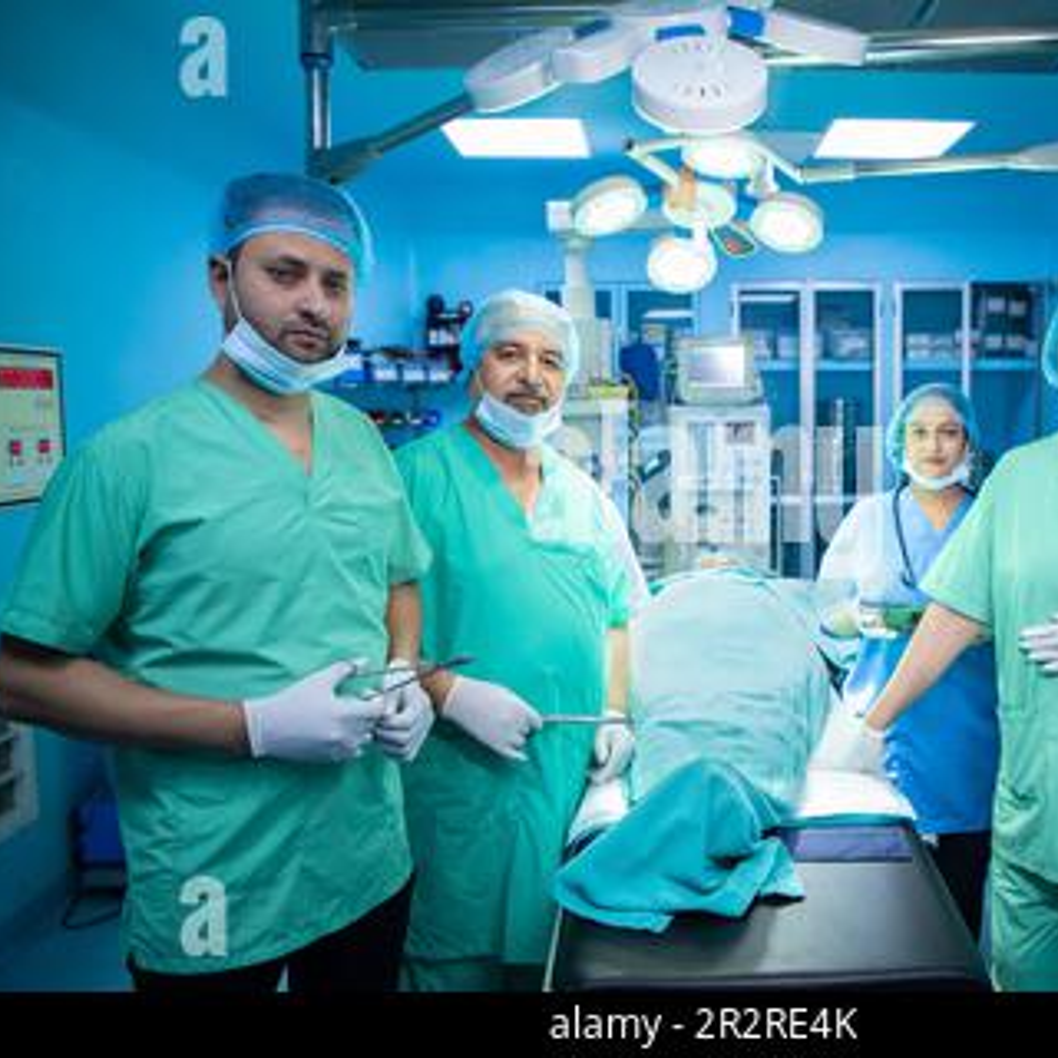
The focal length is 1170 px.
breadth of the white latex glove at 312,719 (metres):
0.11
width of the surgeon in green scrubs at 239,633 in scene (metres):
0.54
